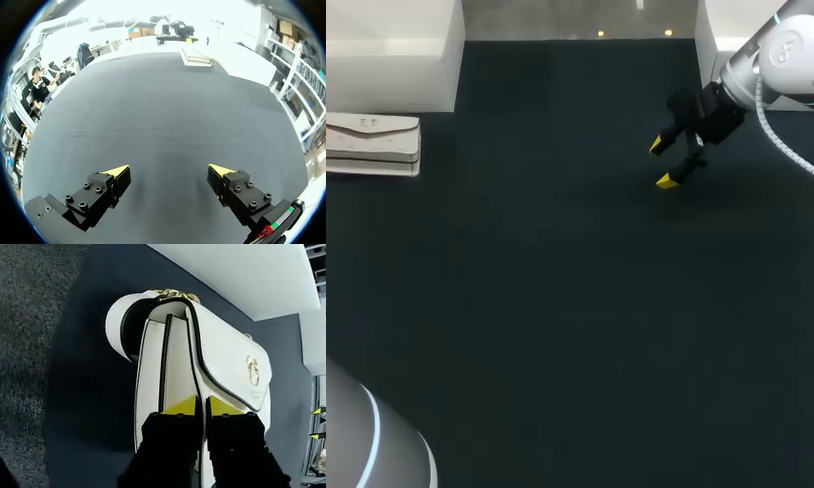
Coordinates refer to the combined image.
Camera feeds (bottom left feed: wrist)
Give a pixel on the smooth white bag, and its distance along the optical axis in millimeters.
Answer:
(228, 356), 124 millimeters

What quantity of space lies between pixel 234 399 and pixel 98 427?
0.117 meters

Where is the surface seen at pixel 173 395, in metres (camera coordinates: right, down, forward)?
(0.006, 0.020, 0.121)

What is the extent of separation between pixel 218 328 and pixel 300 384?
29.60 inches

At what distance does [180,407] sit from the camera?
0.329ft

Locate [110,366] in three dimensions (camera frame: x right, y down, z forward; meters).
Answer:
(-0.048, 0.001, 0.159)

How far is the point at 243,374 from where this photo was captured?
0.132m

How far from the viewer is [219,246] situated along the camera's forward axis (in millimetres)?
155

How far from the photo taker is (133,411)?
171mm

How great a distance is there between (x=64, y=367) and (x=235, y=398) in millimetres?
137

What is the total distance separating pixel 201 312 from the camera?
11.4 centimetres

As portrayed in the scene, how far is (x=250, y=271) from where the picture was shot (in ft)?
0.601

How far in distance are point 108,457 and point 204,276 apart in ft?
0.807

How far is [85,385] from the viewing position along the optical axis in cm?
14.5

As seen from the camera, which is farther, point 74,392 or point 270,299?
point 270,299

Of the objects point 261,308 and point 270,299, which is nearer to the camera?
point 270,299

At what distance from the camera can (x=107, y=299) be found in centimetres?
15.6

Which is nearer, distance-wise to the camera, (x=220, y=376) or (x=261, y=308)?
(x=220, y=376)
